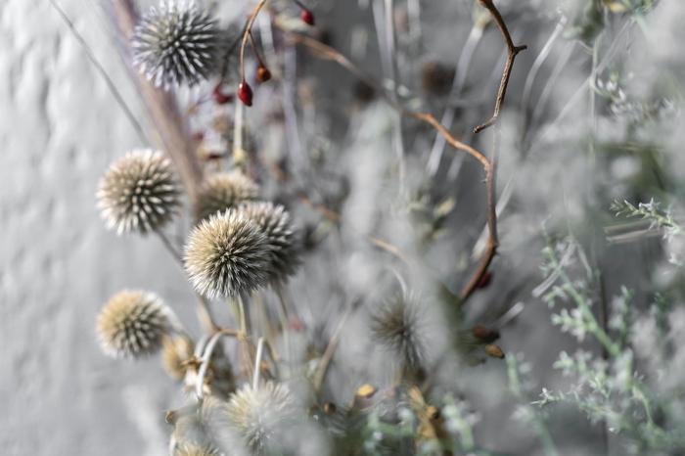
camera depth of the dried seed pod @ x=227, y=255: 18 in
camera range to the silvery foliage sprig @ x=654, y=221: 19 in
